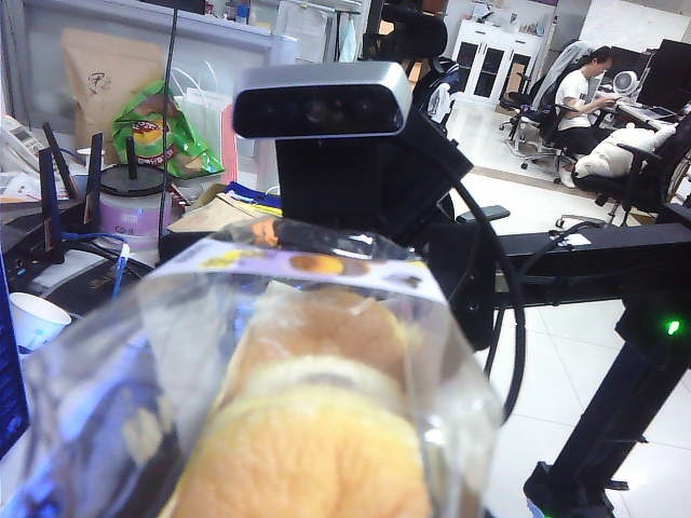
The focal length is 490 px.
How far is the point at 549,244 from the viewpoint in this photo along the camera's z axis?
0.35 meters

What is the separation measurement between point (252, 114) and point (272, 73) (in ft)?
0.07

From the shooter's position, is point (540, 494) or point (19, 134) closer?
point (540, 494)

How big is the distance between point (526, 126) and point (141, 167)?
15.614ft

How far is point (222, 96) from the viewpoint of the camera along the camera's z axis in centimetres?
111.2

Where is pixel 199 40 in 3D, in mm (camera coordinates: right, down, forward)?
(-343, -486, 1088)

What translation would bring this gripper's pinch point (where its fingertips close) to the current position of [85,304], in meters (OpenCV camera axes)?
(-0.372, 0.025, 0.604)

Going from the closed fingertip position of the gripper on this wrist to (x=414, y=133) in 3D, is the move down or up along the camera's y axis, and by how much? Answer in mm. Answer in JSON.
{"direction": "up", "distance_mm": 99}

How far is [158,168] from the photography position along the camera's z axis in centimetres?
102.9

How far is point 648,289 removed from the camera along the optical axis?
389 millimetres

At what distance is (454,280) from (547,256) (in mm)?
162

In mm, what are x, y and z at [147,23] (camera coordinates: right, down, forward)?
(-451, -516, 1071)

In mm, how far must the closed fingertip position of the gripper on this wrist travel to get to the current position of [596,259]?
329

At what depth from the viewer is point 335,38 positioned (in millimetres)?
2432

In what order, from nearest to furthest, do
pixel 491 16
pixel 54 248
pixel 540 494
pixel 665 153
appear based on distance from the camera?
pixel 540 494
pixel 54 248
pixel 665 153
pixel 491 16

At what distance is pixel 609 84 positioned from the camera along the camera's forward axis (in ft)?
14.76

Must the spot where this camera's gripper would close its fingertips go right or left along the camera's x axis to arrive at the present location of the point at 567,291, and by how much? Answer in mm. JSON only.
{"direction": "right", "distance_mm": 171}

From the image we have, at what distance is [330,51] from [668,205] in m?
2.26

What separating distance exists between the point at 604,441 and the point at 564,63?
15.811ft

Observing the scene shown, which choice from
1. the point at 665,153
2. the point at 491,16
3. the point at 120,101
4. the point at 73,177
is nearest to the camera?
the point at 73,177

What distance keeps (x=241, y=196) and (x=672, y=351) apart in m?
0.83

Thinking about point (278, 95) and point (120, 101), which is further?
point (120, 101)

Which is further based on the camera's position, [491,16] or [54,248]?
[491,16]

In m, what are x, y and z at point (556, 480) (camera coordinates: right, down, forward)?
(0.216, 0.236, 0.528)

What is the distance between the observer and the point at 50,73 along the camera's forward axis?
1148mm

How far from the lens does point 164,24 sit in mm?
1067

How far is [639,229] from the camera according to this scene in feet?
1.27
